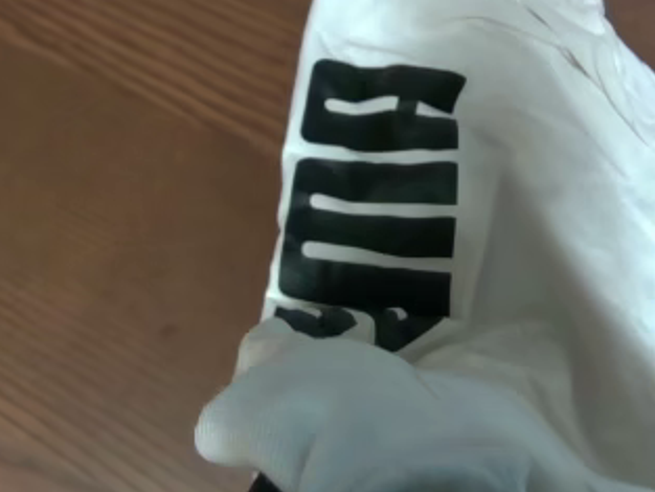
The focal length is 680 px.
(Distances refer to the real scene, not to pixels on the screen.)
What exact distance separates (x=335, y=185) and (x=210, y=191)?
66 millimetres

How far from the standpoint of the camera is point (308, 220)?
338mm

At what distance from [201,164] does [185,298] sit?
7.2 cm

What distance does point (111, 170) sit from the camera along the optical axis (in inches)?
14.01

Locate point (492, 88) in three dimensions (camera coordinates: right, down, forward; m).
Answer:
(0.088, -0.084, 0.362)

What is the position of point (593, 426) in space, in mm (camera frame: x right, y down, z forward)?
(127, 86, 325)

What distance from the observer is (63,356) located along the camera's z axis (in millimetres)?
328

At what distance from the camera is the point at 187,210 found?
351 mm

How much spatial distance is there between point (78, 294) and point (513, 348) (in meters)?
0.216

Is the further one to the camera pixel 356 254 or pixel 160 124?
pixel 160 124

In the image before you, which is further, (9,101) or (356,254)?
(9,101)

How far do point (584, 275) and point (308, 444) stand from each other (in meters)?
0.284

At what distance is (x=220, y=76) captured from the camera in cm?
37.4

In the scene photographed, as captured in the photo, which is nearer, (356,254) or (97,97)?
(356,254)

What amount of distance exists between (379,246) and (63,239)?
0.160 m

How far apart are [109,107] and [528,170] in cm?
22.5

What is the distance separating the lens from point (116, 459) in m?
0.316

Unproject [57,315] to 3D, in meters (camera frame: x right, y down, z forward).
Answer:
(-0.133, 0.034, 0.334)

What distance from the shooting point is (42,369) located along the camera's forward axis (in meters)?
0.326

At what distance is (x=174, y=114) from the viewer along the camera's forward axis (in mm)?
366

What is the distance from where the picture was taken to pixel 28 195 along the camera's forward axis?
1.151 ft
